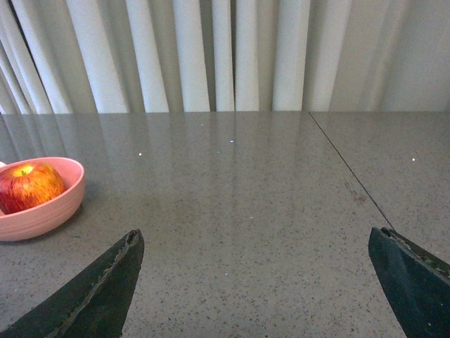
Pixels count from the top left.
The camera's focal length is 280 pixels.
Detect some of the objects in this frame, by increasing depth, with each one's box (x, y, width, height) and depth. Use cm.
pink bowl: [0, 157, 85, 84]; 30.5 cm
red apple: [0, 162, 65, 52]; 32.3 cm
white curtain: [0, 0, 450, 114]; 67.8 cm

